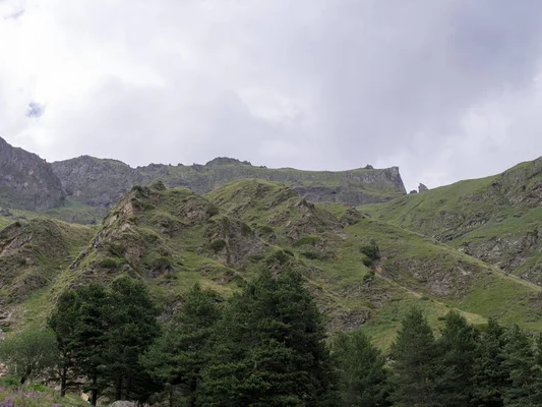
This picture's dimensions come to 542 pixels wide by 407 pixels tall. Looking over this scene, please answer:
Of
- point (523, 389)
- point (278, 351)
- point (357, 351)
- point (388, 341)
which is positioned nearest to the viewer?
point (278, 351)

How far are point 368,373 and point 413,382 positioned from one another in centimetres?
631

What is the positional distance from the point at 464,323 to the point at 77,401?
142 ft

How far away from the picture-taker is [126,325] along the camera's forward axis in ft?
141

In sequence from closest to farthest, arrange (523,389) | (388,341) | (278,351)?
(278,351), (523,389), (388,341)

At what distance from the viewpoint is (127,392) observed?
42.5m

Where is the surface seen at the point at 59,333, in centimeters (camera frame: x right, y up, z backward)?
(-2157, -1327, -4569)

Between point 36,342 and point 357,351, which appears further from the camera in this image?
point 357,351

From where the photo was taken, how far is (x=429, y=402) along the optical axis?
43.4 m

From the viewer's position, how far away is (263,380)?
3364 cm

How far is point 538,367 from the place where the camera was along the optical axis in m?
42.3

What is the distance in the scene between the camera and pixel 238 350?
36.3m

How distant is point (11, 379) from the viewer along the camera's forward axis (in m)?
21.6

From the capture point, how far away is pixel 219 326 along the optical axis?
132 ft

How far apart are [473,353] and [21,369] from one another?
45629mm

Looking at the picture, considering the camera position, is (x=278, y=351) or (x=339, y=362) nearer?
(x=278, y=351)

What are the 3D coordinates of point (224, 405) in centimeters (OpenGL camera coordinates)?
(-365, -1581, -3468)

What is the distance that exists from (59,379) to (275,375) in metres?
23.8

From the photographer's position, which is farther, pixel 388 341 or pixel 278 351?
pixel 388 341

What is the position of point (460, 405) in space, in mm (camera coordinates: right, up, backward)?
(19708, -21051, -45581)

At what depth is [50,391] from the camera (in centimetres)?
2067

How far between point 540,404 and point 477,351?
1083 centimetres

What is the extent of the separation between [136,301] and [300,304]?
61.9 feet
